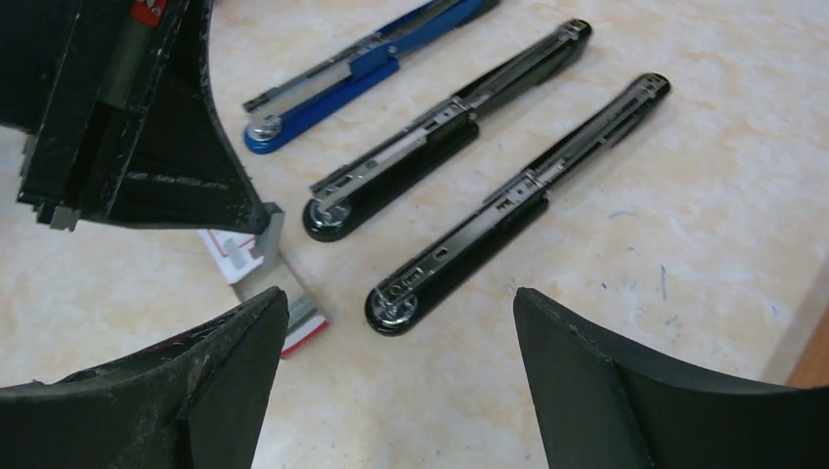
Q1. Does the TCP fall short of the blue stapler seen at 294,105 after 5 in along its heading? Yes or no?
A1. yes

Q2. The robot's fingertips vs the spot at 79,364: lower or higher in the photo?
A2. The robot's fingertips are higher in the photo.

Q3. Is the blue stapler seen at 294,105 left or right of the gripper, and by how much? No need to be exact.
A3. Best guess: 4 in left.

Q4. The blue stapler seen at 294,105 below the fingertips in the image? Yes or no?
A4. No.

